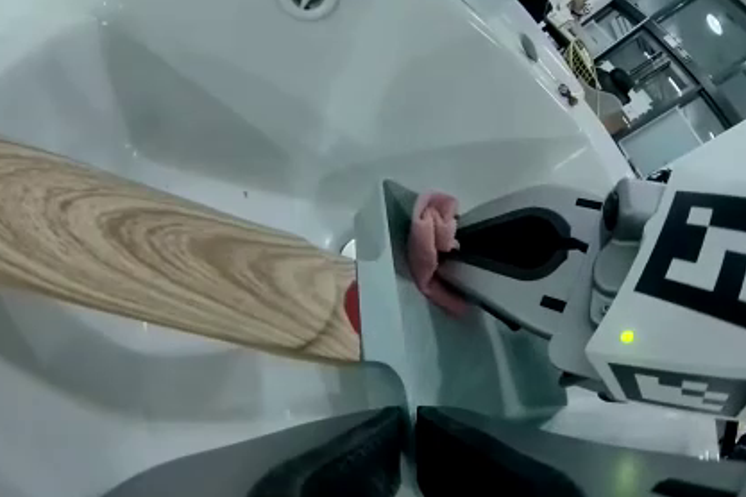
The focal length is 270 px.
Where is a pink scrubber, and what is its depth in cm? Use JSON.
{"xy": [433, 215], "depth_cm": 16.6}
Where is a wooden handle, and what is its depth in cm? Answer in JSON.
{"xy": [247, 269], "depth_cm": 6.9}
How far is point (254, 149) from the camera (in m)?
0.150
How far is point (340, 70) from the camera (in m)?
0.131
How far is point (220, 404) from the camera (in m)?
0.121
